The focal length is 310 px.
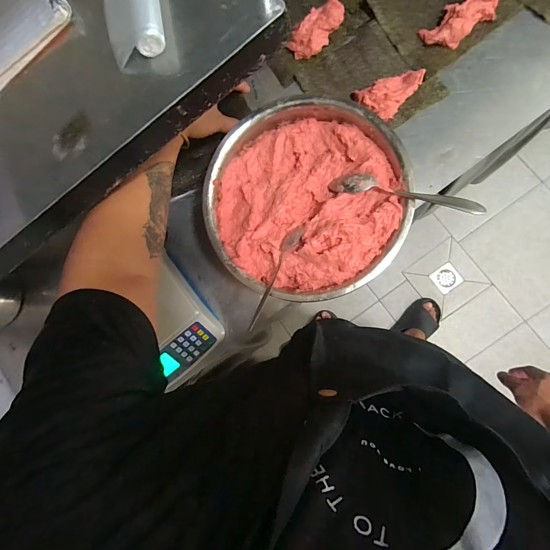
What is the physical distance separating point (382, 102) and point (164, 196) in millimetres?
392

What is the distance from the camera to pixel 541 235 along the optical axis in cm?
123.0

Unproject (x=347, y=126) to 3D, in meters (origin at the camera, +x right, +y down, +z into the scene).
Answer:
(0.106, -0.218, 0.457)

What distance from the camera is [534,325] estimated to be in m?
1.217

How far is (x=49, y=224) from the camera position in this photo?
0.315 metres

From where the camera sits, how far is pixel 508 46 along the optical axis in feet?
1.703

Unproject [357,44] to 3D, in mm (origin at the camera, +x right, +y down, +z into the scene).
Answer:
(148, -412, 558)

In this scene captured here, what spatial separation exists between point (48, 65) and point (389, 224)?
0.409 metres

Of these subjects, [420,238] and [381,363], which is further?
[420,238]

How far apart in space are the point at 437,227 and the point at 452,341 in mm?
465

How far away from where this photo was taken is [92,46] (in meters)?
0.300

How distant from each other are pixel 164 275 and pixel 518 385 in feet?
2.020

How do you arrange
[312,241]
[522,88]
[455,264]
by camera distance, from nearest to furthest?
[312,241], [522,88], [455,264]

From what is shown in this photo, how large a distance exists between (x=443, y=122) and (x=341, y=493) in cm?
57.2

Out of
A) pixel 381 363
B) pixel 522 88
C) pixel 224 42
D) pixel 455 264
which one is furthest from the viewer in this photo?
pixel 455 264

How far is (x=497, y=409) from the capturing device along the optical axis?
0.273m

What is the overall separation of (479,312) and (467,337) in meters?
0.111

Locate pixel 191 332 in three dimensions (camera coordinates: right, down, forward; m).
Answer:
(-0.142, 0.098, 0.530)

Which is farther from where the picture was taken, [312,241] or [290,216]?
[290,216]

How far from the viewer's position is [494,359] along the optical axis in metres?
1.210

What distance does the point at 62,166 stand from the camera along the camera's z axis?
0.289 metres

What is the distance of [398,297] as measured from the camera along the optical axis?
1295 millimetres

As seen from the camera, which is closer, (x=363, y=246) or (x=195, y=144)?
(x=363, y=246)
